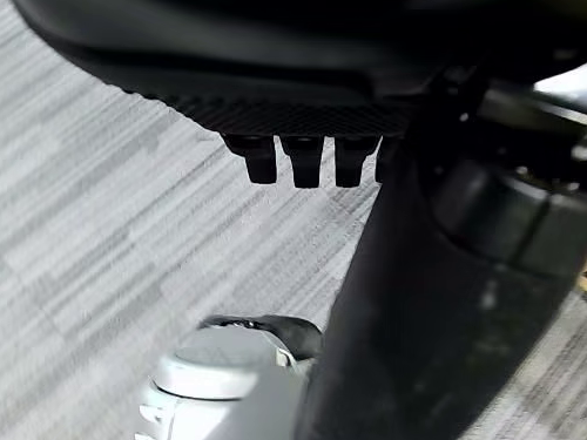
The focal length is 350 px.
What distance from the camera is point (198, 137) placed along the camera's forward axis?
74.1 centimetres

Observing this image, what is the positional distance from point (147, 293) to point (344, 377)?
64.5 centimetres

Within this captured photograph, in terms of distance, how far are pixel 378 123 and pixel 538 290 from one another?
4.3 centimetres

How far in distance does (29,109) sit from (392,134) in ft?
3.141

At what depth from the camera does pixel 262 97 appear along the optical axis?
0.210 ft

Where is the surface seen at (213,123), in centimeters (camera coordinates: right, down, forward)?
(-1.8, -2.2, 8.4)

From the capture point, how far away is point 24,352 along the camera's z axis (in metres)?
0.637

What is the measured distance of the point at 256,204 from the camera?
26.68 inches

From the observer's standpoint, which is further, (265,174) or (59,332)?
(59,332)

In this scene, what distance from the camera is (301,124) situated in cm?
8.1

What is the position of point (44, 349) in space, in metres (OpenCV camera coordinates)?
(-0.419, 0.219, 0.634)

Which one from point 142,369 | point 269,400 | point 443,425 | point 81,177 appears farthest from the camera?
point 81,177

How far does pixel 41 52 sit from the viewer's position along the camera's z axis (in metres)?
0.868

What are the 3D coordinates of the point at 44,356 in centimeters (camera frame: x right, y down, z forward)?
(-41.6, 23.0, 63.0)

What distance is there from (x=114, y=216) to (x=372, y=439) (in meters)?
0.726

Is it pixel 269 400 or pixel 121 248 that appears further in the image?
pixel 121 248

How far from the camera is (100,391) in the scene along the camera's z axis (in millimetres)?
600

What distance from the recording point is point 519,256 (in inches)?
1.71

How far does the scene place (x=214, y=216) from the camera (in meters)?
0.679

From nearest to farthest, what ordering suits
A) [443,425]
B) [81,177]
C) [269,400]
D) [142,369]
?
[443,425], [269,400], [142,369], [81,177]

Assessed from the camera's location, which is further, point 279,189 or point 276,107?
point 279,189

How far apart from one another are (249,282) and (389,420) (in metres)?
0.581

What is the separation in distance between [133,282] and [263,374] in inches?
21.13
